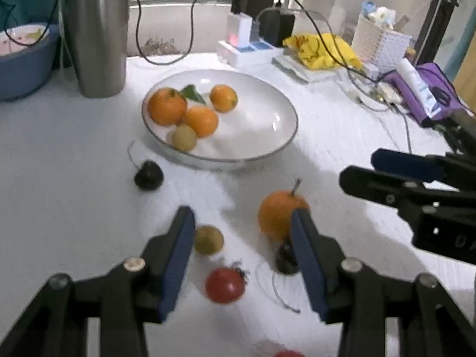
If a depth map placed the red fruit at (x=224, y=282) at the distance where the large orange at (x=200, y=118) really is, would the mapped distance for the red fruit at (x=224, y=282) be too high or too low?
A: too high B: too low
A
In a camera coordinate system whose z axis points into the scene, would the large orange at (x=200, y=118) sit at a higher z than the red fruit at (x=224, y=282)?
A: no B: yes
B
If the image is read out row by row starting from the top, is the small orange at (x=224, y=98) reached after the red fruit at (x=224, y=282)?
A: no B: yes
A
